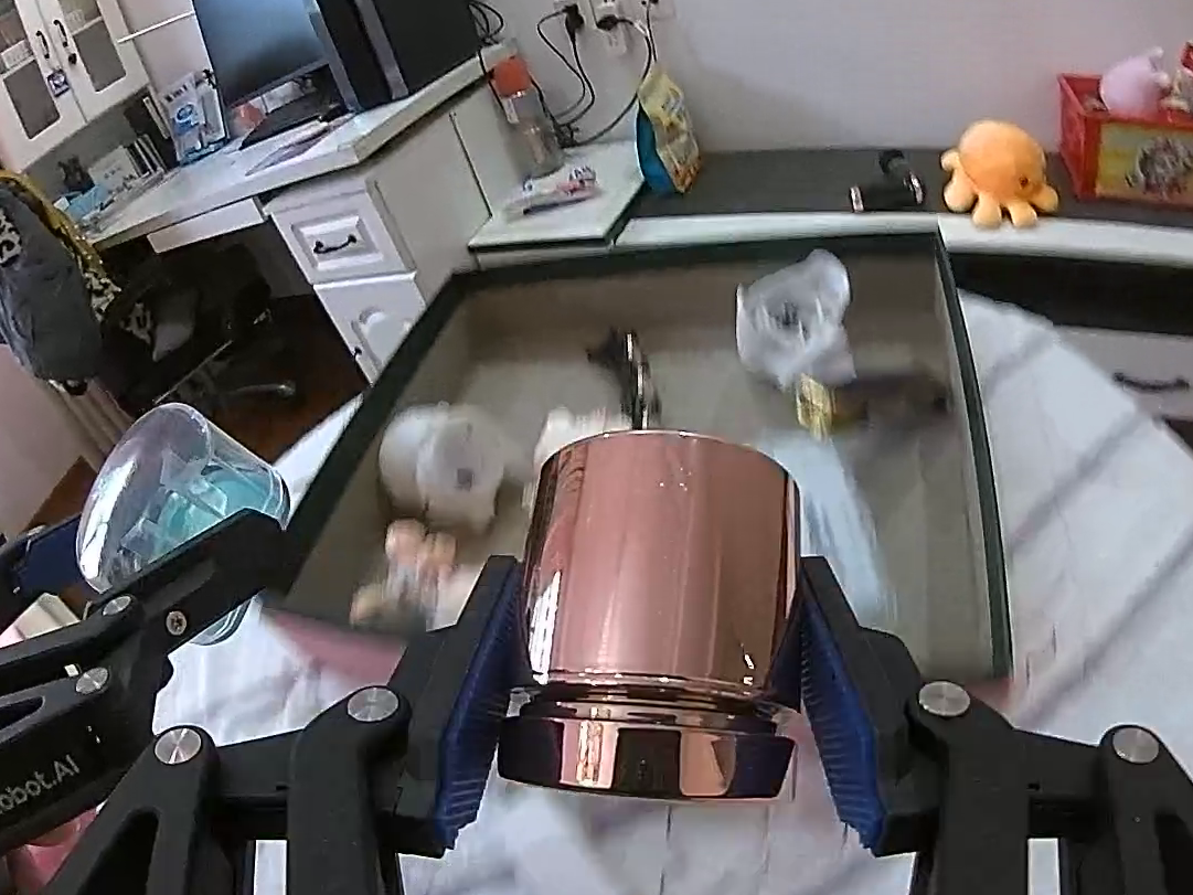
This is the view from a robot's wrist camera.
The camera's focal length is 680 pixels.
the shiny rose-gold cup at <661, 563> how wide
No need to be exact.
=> 4 cm
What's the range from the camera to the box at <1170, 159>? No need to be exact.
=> 82 cm
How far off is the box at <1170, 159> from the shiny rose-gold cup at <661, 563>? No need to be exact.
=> 119 cm
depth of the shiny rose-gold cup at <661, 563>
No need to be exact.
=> 9 cm
